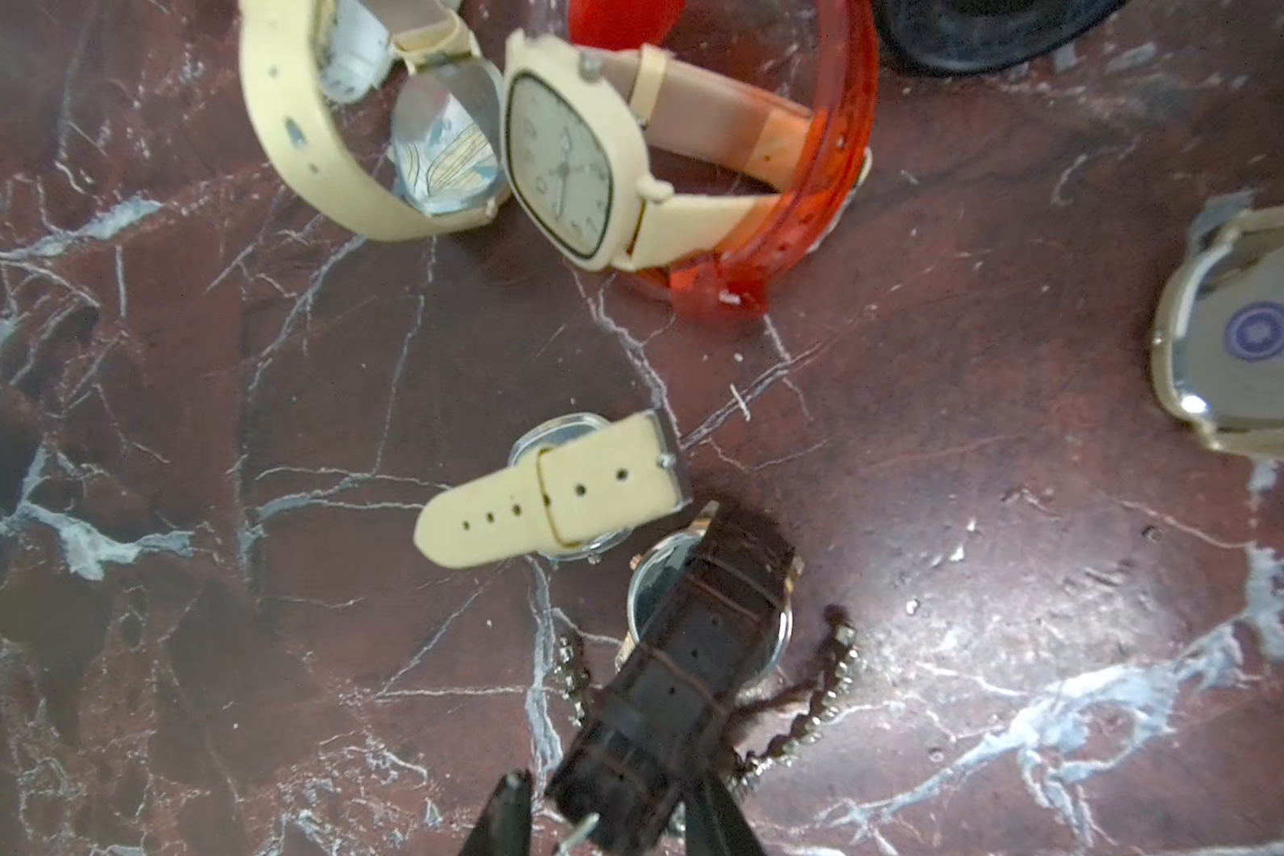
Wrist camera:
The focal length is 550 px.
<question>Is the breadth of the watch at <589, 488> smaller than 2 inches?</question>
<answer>Yes</answer>
